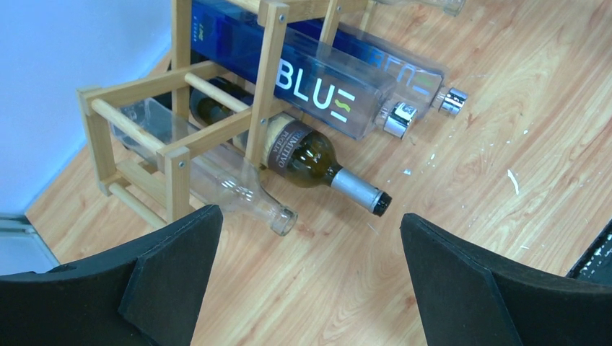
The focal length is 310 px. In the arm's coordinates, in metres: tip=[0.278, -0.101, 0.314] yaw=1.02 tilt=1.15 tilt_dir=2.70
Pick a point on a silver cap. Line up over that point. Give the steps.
Silver cap: at (400, 118)
Going straight down, the gripper lands at: (363, 244)
Error right in the picture ≈ 0.052 m
Error up in the picture ≈ 0.112 m
Picture right, in the arm's axes = (cos(yaw), sin(yaw)) = (cos(1.02), sin(1.02)) = (0.523, 0.852)
Picture up, in the arm's axes = (-sin(yaw), cos(yaw)) = (-0.852, 0.523)
Move = error right × picture right + error up × picture up = 0.052 × (0.523, 0.852) + 0.112 × (-0.852, 0.523) = (-0.068, 0.103) m
New position = tip + move = (0.278, -0.101) + (-0.068, 0.103) = (0.210, 0.002) m
Length of the move = √((-0.068)² + 0.103²) = 0.123 m
Lined up before moving (within 0.02 m)? 0.123 ≥ 0.02, so no
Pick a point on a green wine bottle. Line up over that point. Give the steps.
Green wine bottle: at (298, 156)
Going straight down, the gripper lands at: (363, 244)
Error right in the picture ≈ -0.063 m
Error up in the picture ≈ 0.095 m
Picture right, in the arm's axes = (cos(yaw), sin(yaw)) = (cos(1.02), sin(1.02)) = (0.523, 0.852)
Picture up, in the arm's axes = (-sin(yaw), cos(yaw)) = (-0.852, 0.523)
Move = error right × picture right + error up × picture up = -0.063 × (0.523, 0.852) + 0.095 × (-0.852, 0.523) = (-0.114, -0.004) m
New position = tip + move = (0.278, -0.101) + (-0.114, -0.004) = (0.164, -0.105) m
Length of the move = √((-0.114)² + (-0.004)²) = 0.114 m
Lined up before moving (within 0.02 m)? 0.114 ≥ 0.02, so no
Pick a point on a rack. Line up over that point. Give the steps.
Rack: at (100, 100)
Going straight down, the gripper lands at: (363, 244)
Error right in the picture ≈ -0.214 m
Error up in the picture ≈ 0.115 m
Picture right, in the arm's axes = (cos(yaw), sin(yaw)) = (cos(1.02), sin(1.02)) = (0.523, 0.852)
Picture up, in the arm's axes = (-sin(yaw), cos(yaw)) = (-0.852, 0.523)
Move = error right × picture right + error up × picture up = -0.214 × (0.523, 0.852) + 0.115 × (-0.852, 0.523) = (-0.210, -0.122) m
New position = tip + move = (0.278, -0.101) + (-0.210, -0.122) = (0.068, -0.223) m
Length of the move = √((-0.210)² + (-0.122)²) = 0.243 m
Lined up before moving (within 0.02 m)? 0.243 ≥ 0.02, so no
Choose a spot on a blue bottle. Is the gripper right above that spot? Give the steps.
Blue bottle: at (330, 84)
Going straight down, the gripper lands at: (363, 244)
Error right in the picture ≈ -0.013 m
Error up in the picture ≈ 0.146 m
Picture right, in the arm's axes = (cos(yaw), sin(yaw)) = (cos(1.02), sin(1.02)) = (0.523, 0.852)
Picture up, in the arm's axes = (-sin(yaw), cos(yaw)) = (-0.852, 0.523)
Move = error right × picture right + error up × picture up = -0.013 × (0.523, 0.852) + 0.146 × (-0.852, 0.523) = (-0.131, 0.065) m
New position = tip + move = (0.278, -0.101) + (-0.131, 0.065) = (0.147, -0.036) m
Length of the move = √((-0.131)² + 0.065²) = 0.146 m
Lined up (within 0.02 m)? 0.146 ≥ 0.02, so no
